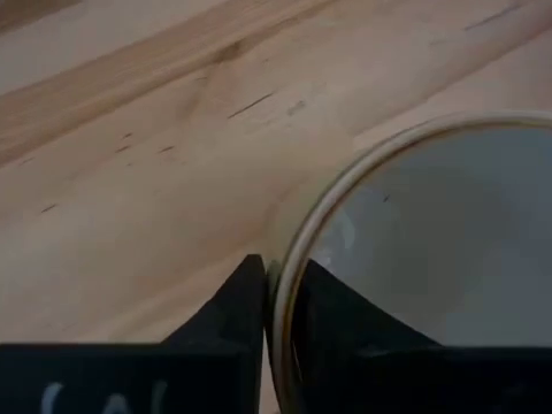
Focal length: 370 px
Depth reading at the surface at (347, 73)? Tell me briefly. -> Depth: 20.2 cm.
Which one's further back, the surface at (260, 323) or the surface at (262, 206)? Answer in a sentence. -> The surface at (262, 206) is further away.
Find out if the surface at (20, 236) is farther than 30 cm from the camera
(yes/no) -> no
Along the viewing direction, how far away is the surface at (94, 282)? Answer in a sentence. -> That's 17.2 cm.
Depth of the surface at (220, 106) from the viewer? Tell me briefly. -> About 18.5 cm.
